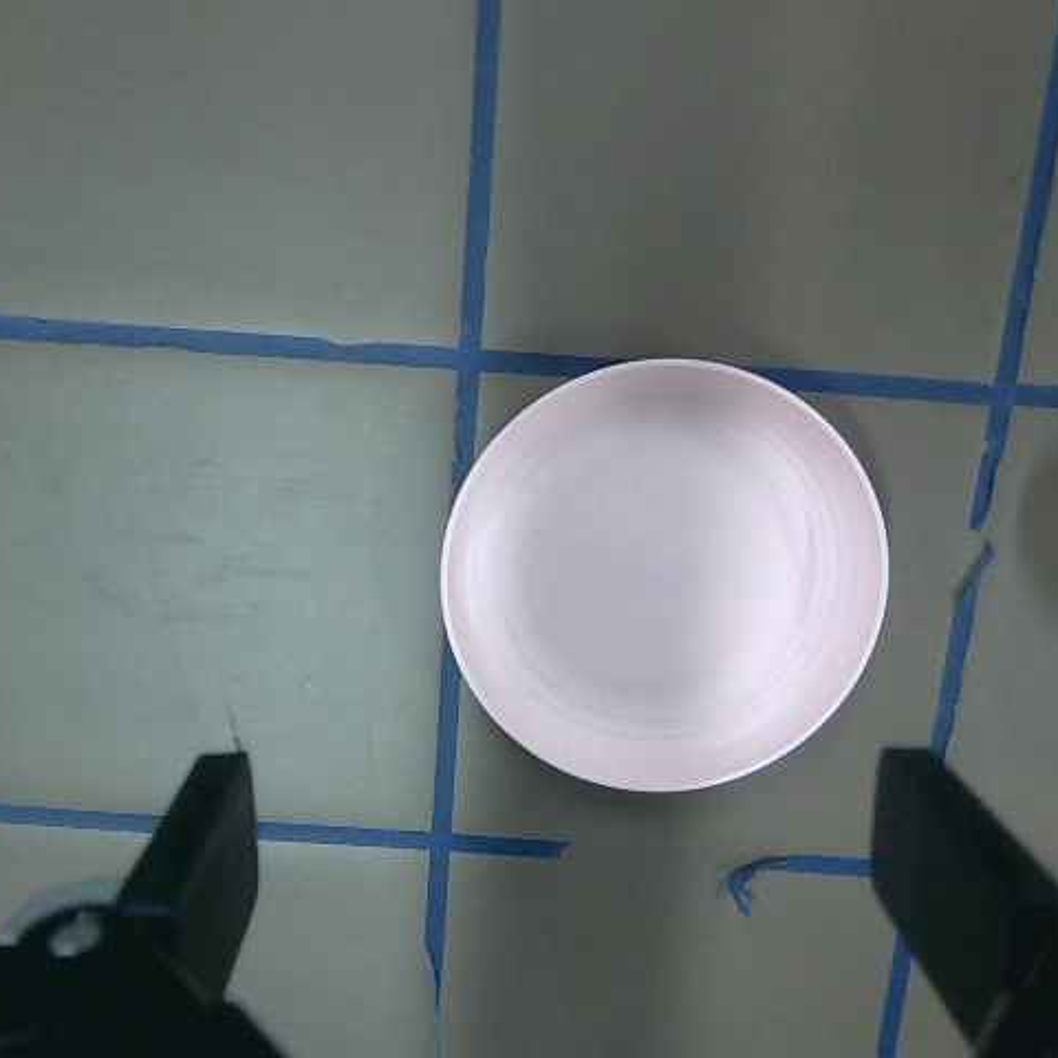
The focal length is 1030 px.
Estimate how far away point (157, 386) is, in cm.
44.5
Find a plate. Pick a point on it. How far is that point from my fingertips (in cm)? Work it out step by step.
Where the fingertips would meet: at (561, 775), depth: about 15.9 cm
Plate: at (662, 560), depth: about 46.4 cm
Forward = object depth - fingertip depth = 46.4 - 15.9 = 30.5 cm
Right of the fingertips: about 6.7 cm
Down from the fingertips: about -2.3 cm
Distance = sqrt(forward^2 + right^2 + down^2) = sqrt(30.5^2 + 6.7^2 + (-2.3)^2) = 31.3 cm
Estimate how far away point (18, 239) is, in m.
0.429
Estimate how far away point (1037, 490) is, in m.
0.461
